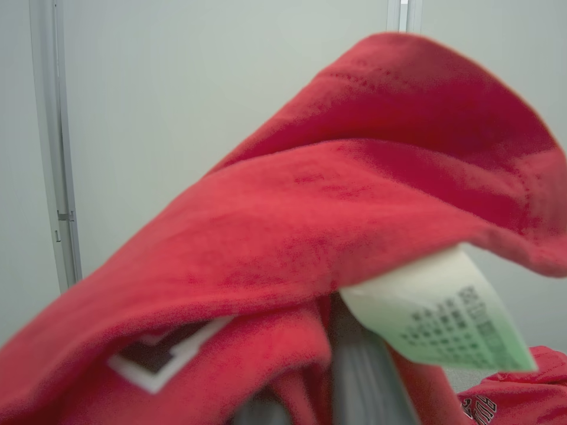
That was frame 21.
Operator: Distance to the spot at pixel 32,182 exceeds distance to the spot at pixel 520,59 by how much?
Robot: 129 mm.
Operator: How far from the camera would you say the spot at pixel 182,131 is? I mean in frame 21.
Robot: 860 mm.
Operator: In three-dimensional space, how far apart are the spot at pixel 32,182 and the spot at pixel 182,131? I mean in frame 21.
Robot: 422 mm.
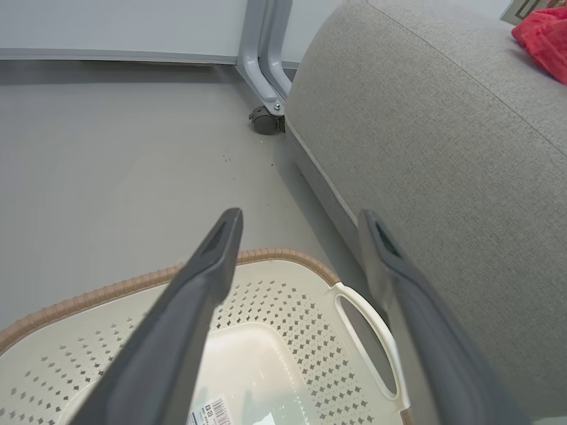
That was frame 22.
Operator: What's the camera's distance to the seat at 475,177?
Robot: 260 mm.
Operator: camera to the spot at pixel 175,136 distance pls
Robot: 556 mm.
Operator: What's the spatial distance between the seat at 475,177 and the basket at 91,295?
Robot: 336 mm.
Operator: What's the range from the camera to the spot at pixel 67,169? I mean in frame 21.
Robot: 924 mm.
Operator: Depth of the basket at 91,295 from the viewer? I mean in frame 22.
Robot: 220 mm.
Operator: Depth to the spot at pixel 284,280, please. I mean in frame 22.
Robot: 317 mm.
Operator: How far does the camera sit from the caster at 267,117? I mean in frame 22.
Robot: 619 mm.
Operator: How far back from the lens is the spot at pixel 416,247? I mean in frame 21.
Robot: 63 mm.
